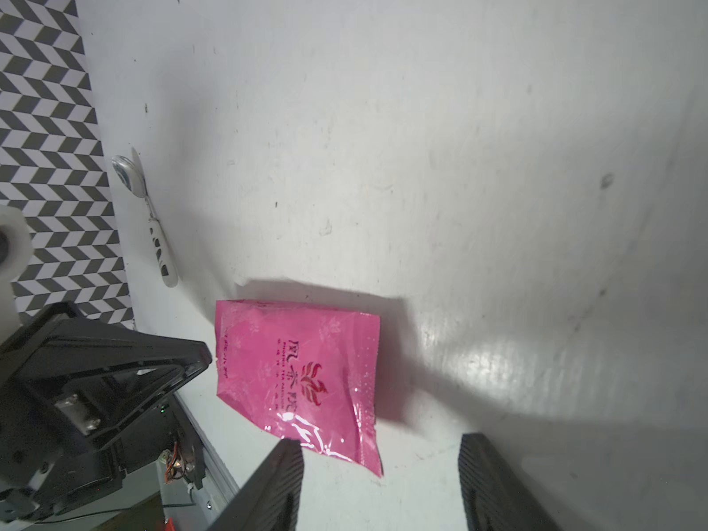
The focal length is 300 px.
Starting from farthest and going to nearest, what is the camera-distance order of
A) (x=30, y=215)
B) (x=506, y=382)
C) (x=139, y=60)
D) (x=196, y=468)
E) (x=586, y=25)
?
(x=30, y=215) > (x=196, y=468) > (x=139, y=60) > (x=506, y=382) > (x=586, y=25)

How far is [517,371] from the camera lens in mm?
81

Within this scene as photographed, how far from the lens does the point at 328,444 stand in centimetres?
11.6

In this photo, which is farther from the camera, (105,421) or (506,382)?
(105,421)

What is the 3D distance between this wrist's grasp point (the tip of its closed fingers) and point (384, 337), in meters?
0.035

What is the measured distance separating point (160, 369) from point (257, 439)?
0.264 ft

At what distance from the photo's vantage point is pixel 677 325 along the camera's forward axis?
0.194 feet

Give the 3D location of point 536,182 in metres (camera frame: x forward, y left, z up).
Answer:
(0.073, -0.045, 0.019)

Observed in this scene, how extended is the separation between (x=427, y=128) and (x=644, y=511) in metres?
0.104

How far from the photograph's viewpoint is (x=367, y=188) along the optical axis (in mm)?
108

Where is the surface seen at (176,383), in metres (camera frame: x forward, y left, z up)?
(0.197, 0.119, -0.075)

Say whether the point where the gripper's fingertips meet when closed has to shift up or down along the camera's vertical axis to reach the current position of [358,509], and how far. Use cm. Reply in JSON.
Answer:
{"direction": "down", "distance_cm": 5.5}

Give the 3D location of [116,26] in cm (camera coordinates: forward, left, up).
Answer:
(31.2, 24.3, 22.7)

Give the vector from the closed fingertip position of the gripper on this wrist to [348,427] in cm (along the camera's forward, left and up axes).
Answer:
(1.8, 0.8, -0.4)

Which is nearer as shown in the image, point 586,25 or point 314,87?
point 586,25

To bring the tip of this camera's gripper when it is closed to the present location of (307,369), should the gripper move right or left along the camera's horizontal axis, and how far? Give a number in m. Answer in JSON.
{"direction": "left", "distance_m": 0.025}

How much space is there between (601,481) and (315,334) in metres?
0.093

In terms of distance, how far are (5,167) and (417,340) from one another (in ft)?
2.232

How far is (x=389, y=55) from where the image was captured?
0.096 metres

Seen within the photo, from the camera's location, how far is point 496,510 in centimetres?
6.5

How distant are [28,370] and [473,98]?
0.233 m

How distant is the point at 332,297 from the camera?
130 mm

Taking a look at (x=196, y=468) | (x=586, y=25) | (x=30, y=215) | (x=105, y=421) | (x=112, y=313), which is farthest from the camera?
(x=112, y=313)

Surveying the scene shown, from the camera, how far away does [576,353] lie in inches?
2.81

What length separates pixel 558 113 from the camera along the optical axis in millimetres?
68

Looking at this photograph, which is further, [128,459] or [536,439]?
[128,459]

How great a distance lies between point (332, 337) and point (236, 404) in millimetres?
83
